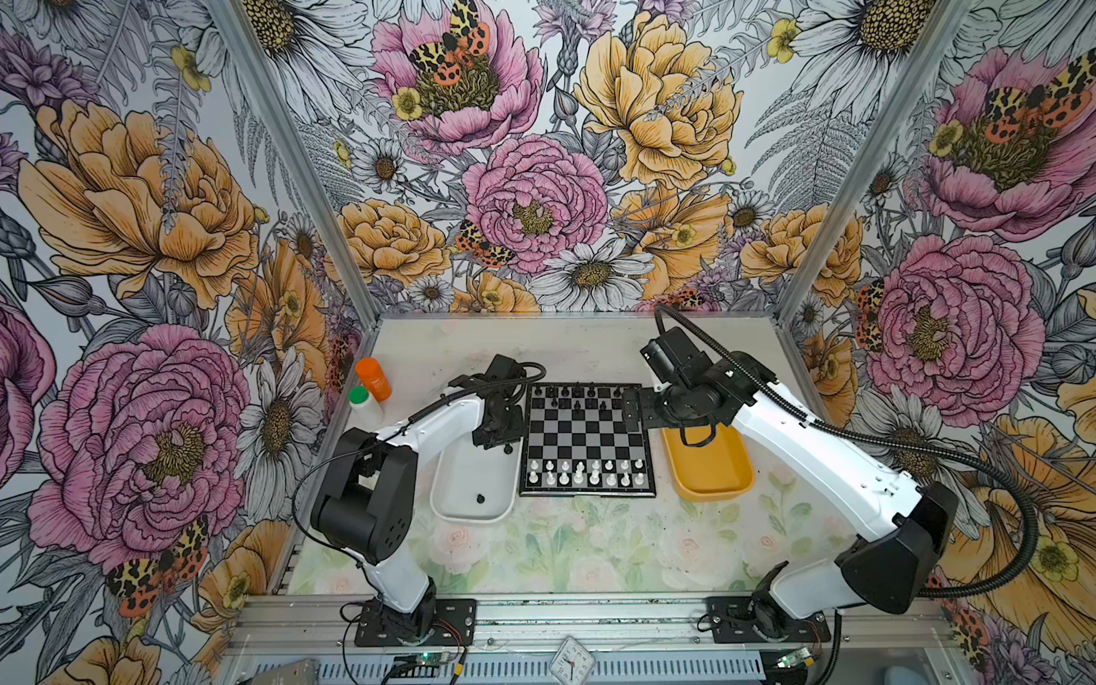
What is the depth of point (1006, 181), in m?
0.66
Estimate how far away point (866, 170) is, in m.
0.94
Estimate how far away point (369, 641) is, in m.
0.73
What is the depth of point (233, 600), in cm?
74.9
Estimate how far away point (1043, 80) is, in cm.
61.2
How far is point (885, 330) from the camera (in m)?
0.91
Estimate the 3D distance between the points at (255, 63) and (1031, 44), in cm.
124.1
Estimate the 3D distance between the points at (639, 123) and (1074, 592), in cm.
99.8
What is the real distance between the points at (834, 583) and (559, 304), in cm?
92.2
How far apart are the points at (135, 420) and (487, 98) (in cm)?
78.4
